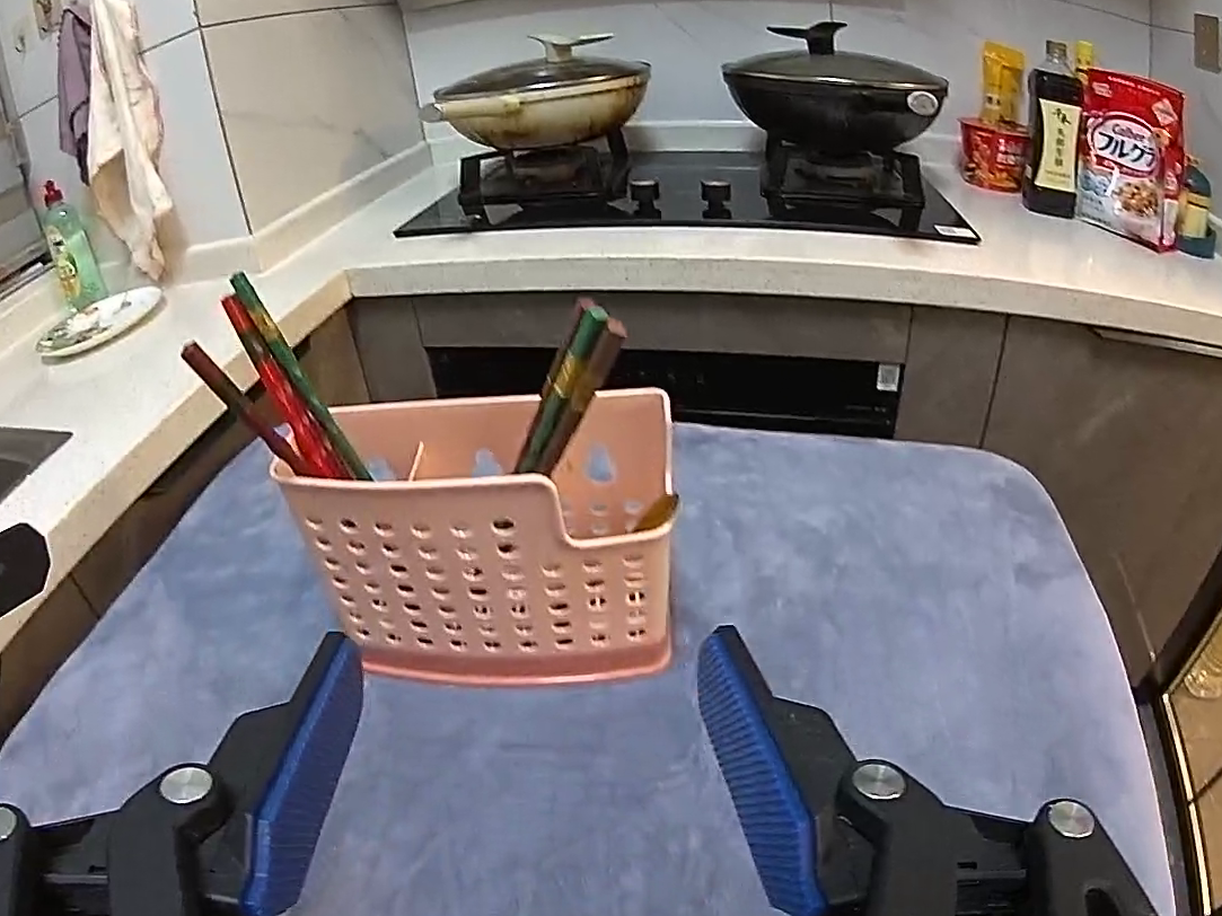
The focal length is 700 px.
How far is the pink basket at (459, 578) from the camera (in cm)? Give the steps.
Real span ≈ 17.8 cm
Edge pixels: (311, 552), (671, 532)
Span in the image = √((671 − 311)² + (552 − 532)²) = 361 px
Depth = focal length × real span ÷ span in the image = 700 × 17.8 ÷ 361 = 34.5 cm
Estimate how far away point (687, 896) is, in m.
0.268
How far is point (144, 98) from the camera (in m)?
0.745
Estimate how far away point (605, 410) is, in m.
0.338
